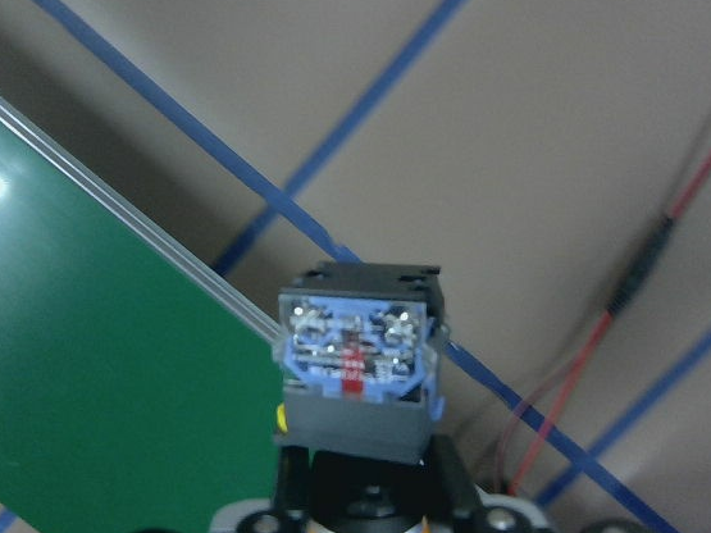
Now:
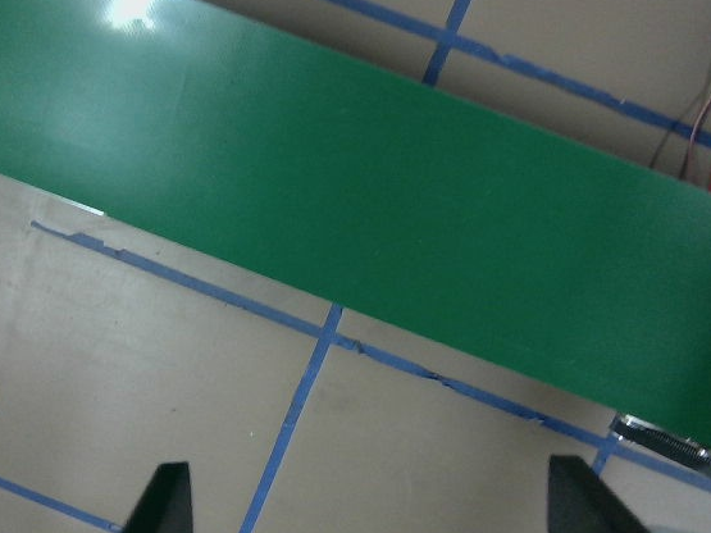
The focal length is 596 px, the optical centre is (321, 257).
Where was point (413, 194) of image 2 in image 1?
[149, 409]
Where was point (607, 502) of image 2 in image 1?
on the gripper
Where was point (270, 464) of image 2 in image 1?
out of view
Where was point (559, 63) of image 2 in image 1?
hidden
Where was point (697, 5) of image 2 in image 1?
[581, 280]
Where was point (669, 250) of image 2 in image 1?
out of view
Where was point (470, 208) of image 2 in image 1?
[215, 451]
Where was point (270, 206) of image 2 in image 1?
out of view
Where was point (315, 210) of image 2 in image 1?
[18, 386]
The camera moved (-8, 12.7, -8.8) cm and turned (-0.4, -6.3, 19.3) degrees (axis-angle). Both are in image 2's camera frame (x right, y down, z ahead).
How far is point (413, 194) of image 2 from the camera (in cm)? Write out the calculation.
In image 1: (149, 409)
Lens distortion: small
Corrected for the turn = (149, 409) rotated by (0.4, 6.3, -19.3) degrees = (274, 438)
Disparity in y = 438 − 194 = 244 px
Pixels from centre = 438 − 257 = 181 px
Depth = (focal length × move down − pixels from centre × move ahead) / disparity = (596 × 12.7 − 181 × (-8.8)) / 244 = (7569.2 − (-1592.8)) / 244 = 9162 / 244 = 37.5 cm
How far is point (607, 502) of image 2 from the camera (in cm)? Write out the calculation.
In image 1: it moves with the camera, so can't triangulate
Depth by eye ≈ 12.1 cm
